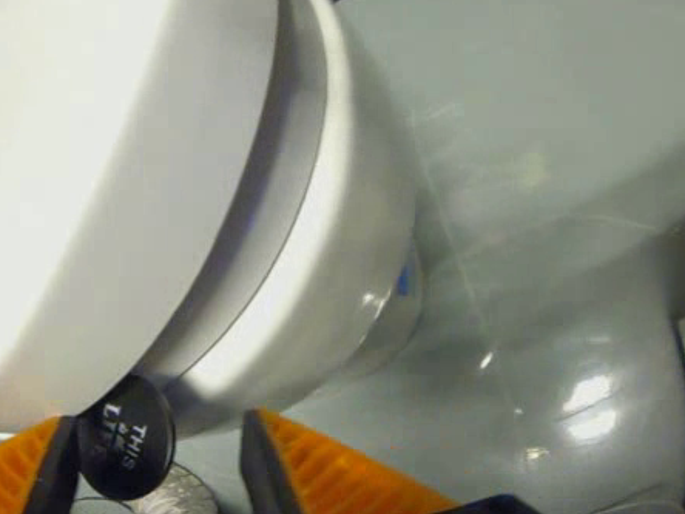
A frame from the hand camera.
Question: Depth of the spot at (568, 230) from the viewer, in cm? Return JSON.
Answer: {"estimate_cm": 38.7}

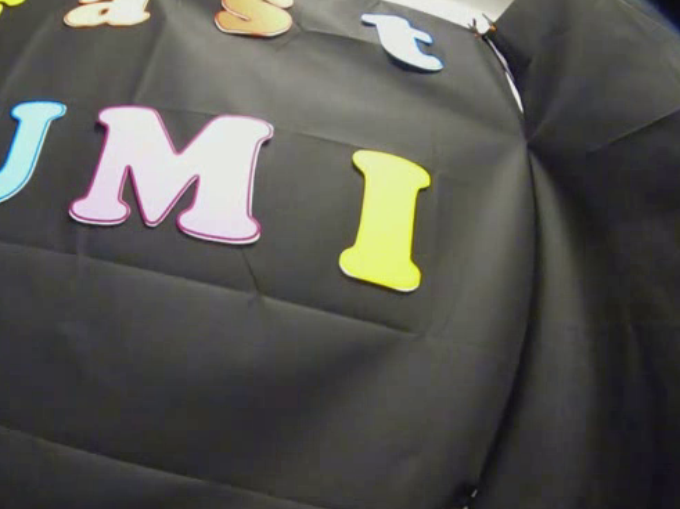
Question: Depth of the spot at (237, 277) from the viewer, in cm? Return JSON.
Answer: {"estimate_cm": 79.1}

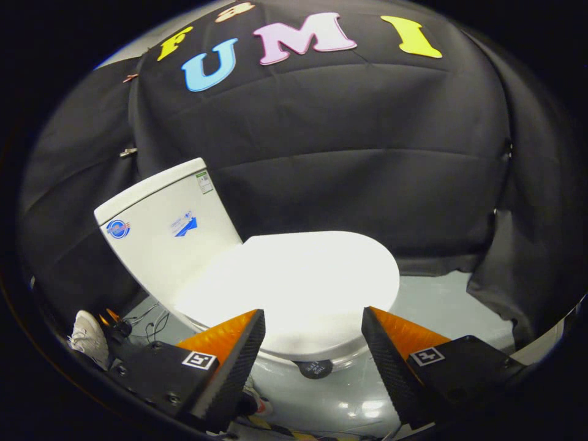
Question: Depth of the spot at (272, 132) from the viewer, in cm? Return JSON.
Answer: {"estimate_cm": 67.5}

